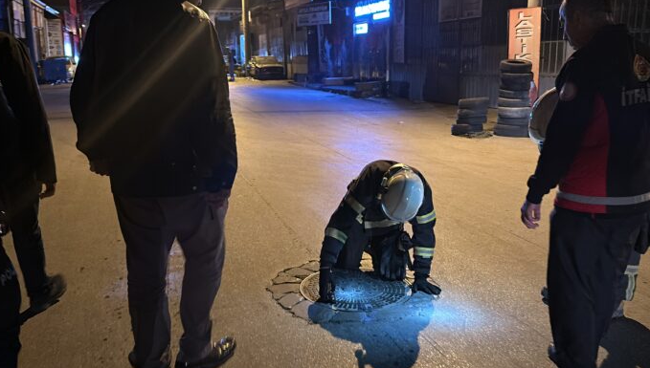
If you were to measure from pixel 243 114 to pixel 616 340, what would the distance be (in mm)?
14398

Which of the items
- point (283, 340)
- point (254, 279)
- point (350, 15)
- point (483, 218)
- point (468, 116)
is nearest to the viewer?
point (283, 340)

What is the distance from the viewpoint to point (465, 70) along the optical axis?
18650 millimetres

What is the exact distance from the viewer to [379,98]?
22.5m

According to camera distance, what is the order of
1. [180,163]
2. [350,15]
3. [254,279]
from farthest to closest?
[350,15] > [254,279] > [180,163]

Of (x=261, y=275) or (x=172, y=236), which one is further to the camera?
(x=261, y=275)

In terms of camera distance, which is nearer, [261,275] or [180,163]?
[180,163]

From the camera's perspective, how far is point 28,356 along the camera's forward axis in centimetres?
321

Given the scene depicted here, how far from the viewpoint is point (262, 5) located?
45149 millimetres

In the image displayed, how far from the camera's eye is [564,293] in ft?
8.91

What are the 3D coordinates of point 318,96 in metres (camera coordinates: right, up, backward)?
(-0.29, 3.86, -24.14)

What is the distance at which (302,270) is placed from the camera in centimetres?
447

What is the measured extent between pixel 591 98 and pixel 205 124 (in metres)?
1.77

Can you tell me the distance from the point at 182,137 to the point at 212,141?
0.13 meters

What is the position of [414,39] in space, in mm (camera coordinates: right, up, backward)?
(3561, 5720, -21729)

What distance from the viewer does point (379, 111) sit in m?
17.7

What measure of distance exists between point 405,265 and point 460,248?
47.8 inches

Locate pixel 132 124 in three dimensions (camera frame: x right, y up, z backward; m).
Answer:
(-0.86, 0.27, -2.48)

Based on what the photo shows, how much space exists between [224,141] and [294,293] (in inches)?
69.9

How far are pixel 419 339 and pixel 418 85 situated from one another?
63.8 feet

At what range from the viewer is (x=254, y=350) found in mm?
3252

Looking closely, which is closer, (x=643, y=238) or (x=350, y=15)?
(x=643, y=238)

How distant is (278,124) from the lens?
46.4 ft
